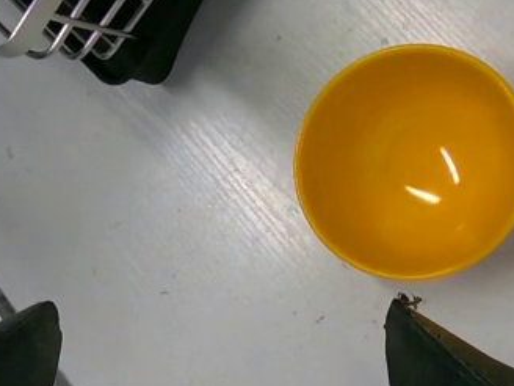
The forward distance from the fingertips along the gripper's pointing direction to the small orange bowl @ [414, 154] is 16.2 centimeters.
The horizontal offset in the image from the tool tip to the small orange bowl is 9.5 centimeters to the right.
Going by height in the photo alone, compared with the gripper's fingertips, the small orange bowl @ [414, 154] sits higher.
